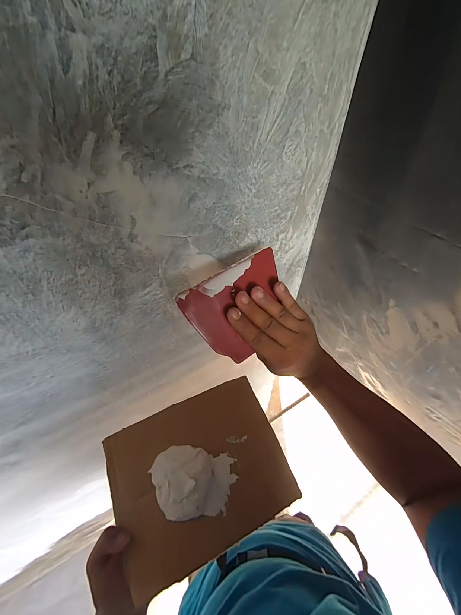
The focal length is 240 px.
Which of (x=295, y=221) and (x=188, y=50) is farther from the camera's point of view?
(x=295, y=221)

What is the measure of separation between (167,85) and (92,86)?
4.6 centimetres

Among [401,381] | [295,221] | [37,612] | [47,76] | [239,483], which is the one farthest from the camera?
[37,612]

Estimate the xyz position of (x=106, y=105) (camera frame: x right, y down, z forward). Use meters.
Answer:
(-0.078, -0.126, 0.148)

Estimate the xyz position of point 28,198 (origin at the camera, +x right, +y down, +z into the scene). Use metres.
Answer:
(-0.135, -0.073, 0.158)

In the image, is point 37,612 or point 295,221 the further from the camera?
point 37,612

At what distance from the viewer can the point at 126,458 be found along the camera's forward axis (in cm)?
34.4

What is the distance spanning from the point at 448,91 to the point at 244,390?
0.49 meters

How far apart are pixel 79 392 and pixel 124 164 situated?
11.60 inches

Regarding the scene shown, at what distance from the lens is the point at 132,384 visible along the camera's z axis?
0.37 m

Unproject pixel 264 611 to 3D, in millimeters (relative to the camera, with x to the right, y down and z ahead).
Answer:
(38, 343, 267)

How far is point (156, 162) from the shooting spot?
0.594 feet

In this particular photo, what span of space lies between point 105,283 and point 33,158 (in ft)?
0.35

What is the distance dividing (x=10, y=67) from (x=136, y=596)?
48.5cm

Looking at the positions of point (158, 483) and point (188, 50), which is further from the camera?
point (158, 483)

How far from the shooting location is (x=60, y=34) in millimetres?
122

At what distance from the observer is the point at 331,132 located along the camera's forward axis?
0.24m

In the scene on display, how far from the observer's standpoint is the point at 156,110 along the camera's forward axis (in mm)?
160

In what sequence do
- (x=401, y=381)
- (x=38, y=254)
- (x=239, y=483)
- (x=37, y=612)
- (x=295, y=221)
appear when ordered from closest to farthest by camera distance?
(x=38, y=254) → (x=295, y=221) → (x=239, y=483) → (x=401, y=381) → (x=37, y=612)

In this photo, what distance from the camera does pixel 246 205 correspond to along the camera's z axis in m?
0.25

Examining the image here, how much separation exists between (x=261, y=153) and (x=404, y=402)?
0.63 m

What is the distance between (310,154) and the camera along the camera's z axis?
0.24 meters

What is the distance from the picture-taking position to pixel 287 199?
267 mm
